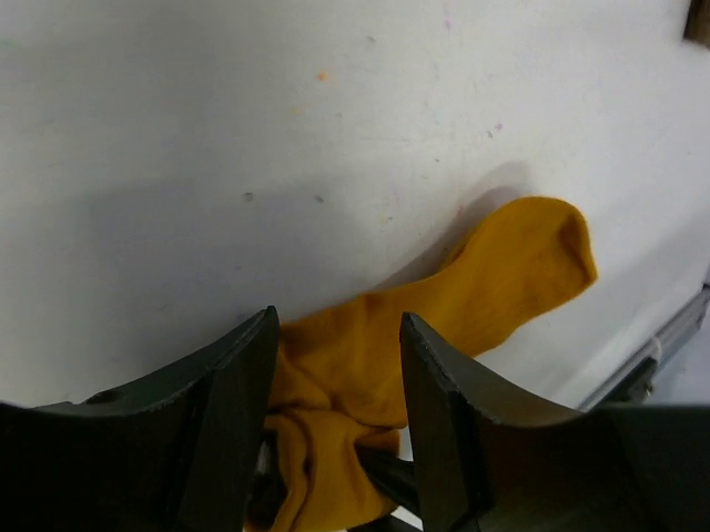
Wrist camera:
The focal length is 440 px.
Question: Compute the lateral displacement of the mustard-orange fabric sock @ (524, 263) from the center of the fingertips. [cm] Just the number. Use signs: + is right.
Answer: 9.1

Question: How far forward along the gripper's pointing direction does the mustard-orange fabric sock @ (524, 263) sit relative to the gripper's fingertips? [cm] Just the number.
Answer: 6.0

